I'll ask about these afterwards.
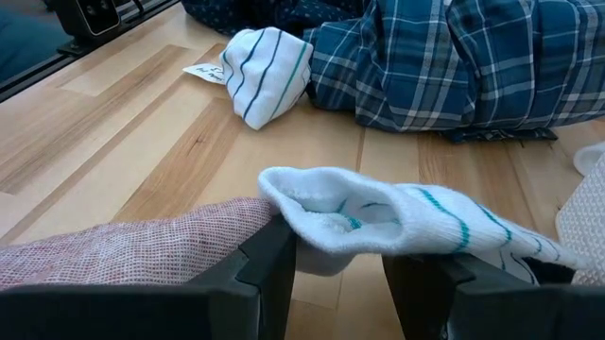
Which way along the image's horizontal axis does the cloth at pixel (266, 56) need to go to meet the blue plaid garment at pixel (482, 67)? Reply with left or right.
Right.
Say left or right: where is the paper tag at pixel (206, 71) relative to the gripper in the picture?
Left.
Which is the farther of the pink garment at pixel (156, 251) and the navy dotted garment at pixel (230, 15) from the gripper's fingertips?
The navy dotted garment.
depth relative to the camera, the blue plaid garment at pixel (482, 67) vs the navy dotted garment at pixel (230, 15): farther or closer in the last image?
Closer.
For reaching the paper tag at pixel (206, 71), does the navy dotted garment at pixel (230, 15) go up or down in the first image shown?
Down.
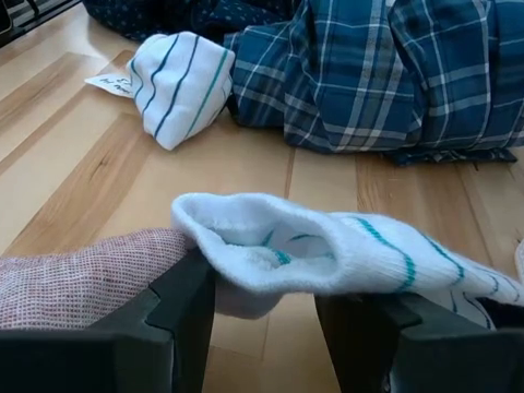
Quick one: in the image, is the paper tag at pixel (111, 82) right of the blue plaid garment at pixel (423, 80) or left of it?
Left.
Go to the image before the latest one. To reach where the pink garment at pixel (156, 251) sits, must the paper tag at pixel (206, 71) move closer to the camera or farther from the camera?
Closer.
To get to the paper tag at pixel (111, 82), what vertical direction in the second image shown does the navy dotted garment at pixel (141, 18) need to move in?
Down.
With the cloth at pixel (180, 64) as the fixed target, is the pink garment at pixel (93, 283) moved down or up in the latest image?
Up.
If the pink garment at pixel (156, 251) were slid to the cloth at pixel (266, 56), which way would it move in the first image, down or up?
Up.
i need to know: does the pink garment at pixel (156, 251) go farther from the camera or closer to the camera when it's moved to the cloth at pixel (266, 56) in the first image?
Farther.
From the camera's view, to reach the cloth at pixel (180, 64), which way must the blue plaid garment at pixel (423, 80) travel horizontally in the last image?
Left.
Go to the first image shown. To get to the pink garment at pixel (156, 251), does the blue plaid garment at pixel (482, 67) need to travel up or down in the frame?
Down.
